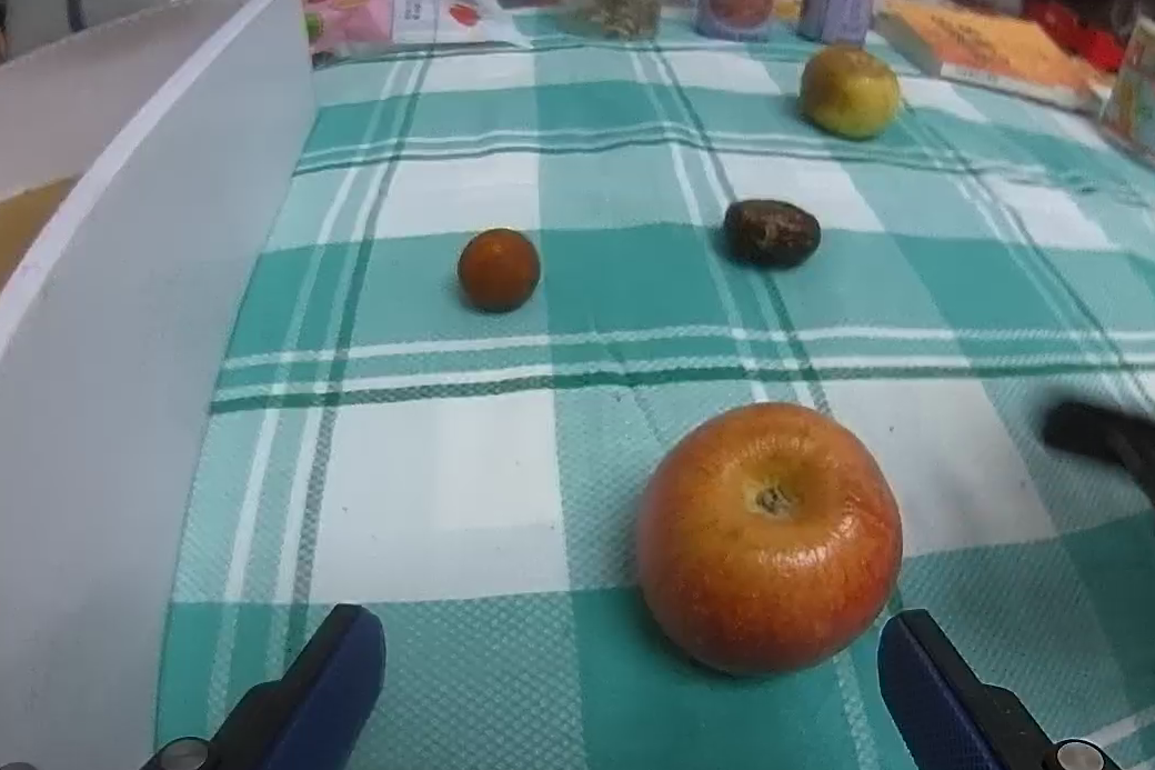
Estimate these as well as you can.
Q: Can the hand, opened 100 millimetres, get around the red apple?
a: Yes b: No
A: a
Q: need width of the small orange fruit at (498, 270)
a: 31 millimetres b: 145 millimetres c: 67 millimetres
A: a
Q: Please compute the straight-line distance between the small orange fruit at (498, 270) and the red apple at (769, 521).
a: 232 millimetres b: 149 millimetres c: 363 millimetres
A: b
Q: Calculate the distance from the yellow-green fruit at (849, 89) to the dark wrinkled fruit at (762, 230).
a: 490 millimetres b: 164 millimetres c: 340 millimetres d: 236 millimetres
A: b
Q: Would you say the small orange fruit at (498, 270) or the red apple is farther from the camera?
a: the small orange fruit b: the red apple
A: a
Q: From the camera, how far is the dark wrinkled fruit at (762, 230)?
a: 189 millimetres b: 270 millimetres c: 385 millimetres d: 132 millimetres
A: b
